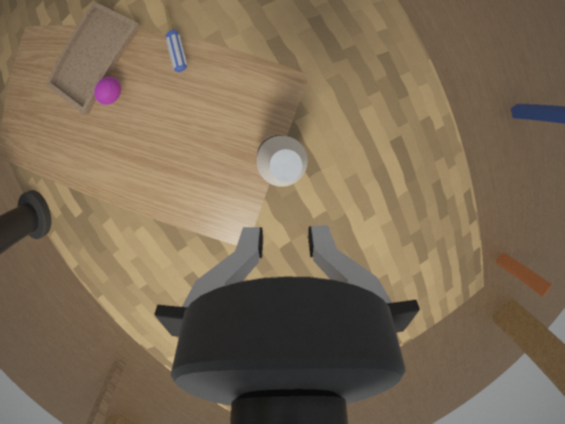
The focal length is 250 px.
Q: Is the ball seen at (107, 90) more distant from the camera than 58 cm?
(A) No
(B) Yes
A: (A)
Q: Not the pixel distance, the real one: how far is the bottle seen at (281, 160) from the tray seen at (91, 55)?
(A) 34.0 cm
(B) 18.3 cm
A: (A)
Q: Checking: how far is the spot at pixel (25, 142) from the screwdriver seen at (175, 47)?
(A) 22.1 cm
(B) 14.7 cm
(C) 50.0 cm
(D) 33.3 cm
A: (D)
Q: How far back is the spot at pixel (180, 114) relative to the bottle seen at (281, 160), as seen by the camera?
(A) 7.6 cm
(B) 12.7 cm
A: (A)
